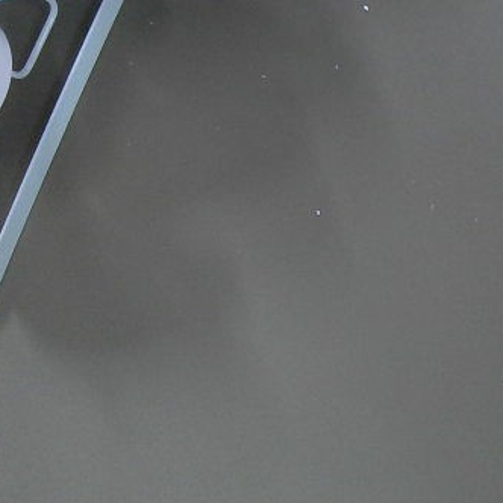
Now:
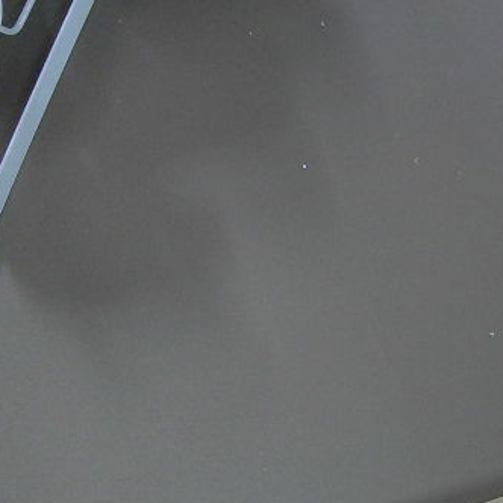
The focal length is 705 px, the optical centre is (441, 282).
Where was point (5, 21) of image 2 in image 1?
[15, 67]
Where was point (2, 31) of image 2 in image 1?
[13, 76]
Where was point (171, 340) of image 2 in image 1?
[183, 388]
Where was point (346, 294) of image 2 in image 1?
[360, 343]
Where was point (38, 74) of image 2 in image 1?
[47, 118]
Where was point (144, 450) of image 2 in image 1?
[155, 500]
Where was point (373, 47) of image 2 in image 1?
[388, 91]
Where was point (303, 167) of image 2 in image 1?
[317, 213]
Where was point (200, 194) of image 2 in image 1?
[212, 240]
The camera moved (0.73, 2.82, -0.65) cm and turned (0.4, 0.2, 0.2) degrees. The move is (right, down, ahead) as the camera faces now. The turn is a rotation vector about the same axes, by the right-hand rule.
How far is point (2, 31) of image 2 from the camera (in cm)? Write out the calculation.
Same point in image 1: (13, 76)
Lens distortion: small
Corrected for the turn = (13, 76) rotated by (-0.4, -0.2, -0.2) degrees = (10, 82)
Disparity in y = 82 − 31 = 51 px
Pixels from centre = 82 − 282 = -200 px
Depth = (focal length × move down − pixels from centre × move ahead) ÷ disparity = (705 × 2.82 − (-200) × (-0.65)) ÷ 51 = (1988.1 − 130) ÷ 51 = 1858.1 ÷ 51 = 36.4 cm
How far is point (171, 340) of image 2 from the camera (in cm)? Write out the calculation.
Same point in image 1: (183, 388)
Lens distortion: small
Corrected for the turn = (183, 388) rotated by (-0.4, -0.2, -0.2) degrees = (180, 394)
Disparity in y = 394 − 340 = 54 px
Pixels from centre = 394 − 282 = 112 px
Depth = (focal length × move down − pixels from centre × move ahead) ÷ disparity = (705 × 2.82 − 112 × (-0.65)) ÷ 54 = (1988.1 − (-72.8)) ÷ 54 = 2060.9 ÷ 54 = 38.2 cm
